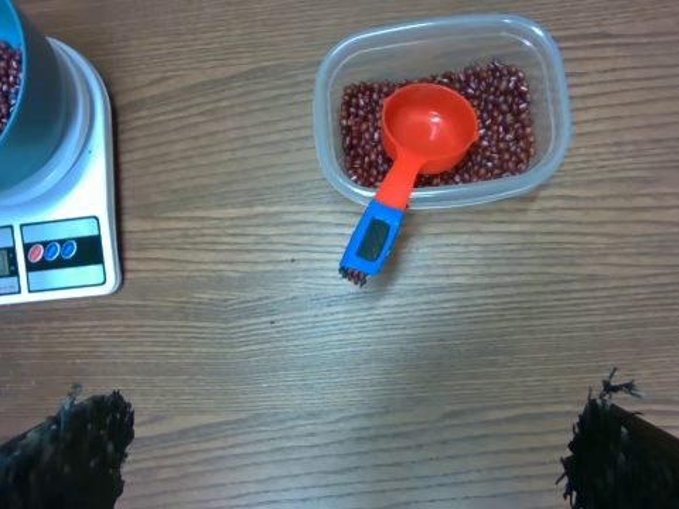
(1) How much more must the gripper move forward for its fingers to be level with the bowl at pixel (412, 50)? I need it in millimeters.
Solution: 268 mm
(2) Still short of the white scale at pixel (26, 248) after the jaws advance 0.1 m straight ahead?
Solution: Yes
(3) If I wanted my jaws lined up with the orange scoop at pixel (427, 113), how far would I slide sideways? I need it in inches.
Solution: Right 1.9 in
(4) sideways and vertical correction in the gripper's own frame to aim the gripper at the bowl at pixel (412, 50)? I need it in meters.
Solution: Right 0.036 m / up 0.067 m
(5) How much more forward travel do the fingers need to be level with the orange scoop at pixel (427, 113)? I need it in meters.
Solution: 0.273 m
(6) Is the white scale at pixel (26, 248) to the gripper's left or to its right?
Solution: Left
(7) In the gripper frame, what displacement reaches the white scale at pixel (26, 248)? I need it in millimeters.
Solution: Left 268 mm / down 78 mm / forward 261 mm
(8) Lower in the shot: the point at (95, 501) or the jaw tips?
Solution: The point at (95, 501)
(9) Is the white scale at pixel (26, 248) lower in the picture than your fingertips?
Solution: No
